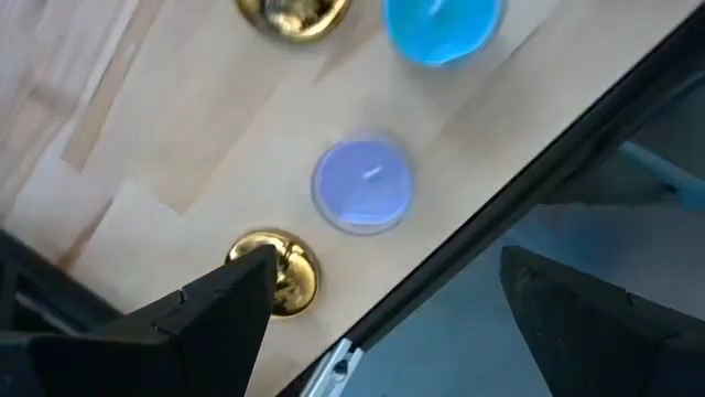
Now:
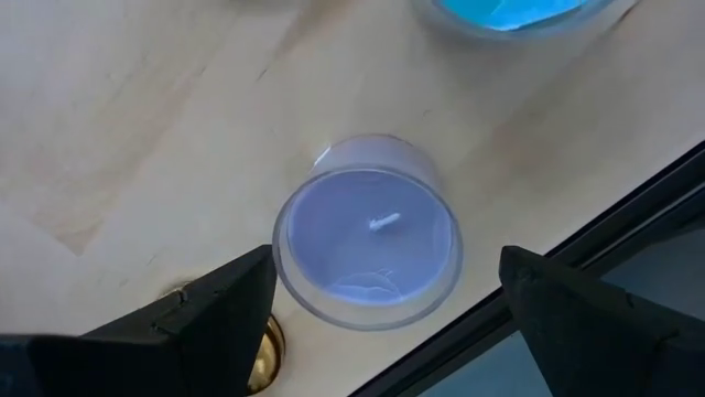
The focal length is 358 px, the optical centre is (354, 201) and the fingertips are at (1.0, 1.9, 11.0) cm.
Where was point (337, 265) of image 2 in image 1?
[346, 201]
